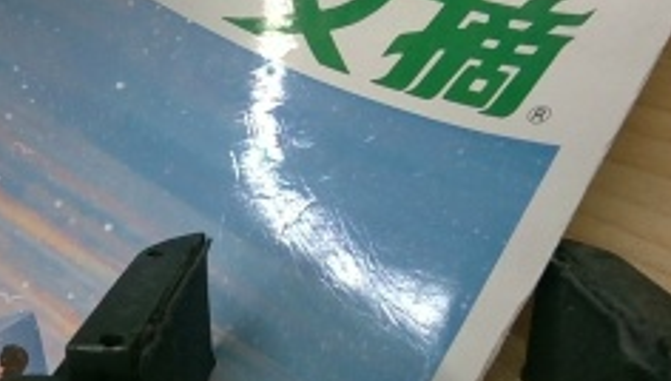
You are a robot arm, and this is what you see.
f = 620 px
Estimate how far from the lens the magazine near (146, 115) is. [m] around 0.130m
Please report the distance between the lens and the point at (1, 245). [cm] around 12.0cm
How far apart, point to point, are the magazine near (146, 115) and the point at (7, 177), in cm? around 3.3cm
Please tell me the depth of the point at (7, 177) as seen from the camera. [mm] around 130mm
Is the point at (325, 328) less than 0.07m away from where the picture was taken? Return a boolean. false
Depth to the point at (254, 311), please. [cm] around 9.7cm
